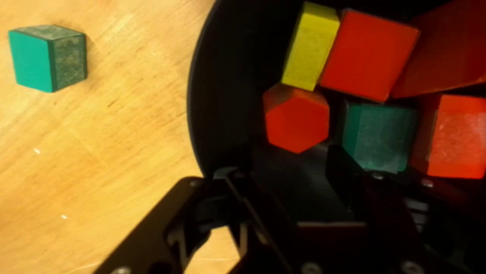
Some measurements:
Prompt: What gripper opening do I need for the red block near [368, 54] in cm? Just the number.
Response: 3.5

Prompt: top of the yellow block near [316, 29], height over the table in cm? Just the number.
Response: 3.9

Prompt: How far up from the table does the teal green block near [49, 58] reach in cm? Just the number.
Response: 3.4

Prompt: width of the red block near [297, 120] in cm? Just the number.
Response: 3.2

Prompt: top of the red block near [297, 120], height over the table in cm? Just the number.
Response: 4.7

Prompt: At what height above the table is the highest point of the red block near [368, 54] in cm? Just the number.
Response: 3.9

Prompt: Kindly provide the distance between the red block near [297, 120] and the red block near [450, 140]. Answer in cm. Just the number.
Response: 7.0

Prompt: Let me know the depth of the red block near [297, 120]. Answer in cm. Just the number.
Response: 14.3

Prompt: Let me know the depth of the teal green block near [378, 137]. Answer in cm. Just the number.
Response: 14.9

